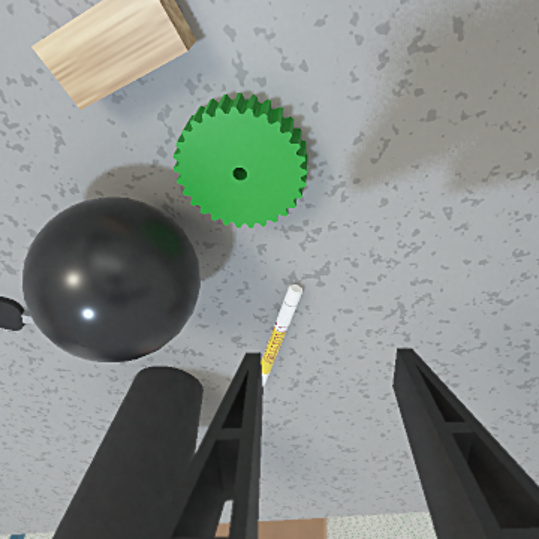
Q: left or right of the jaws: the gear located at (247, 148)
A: Left
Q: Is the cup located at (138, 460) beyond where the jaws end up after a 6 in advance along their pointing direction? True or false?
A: False
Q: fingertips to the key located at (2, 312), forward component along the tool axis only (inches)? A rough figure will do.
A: 5 in
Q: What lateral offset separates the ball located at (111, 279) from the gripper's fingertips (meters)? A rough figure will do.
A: Left: 0.07 m
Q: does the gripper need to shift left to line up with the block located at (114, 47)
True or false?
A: True
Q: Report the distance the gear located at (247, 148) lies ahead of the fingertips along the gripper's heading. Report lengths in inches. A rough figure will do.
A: 3 in
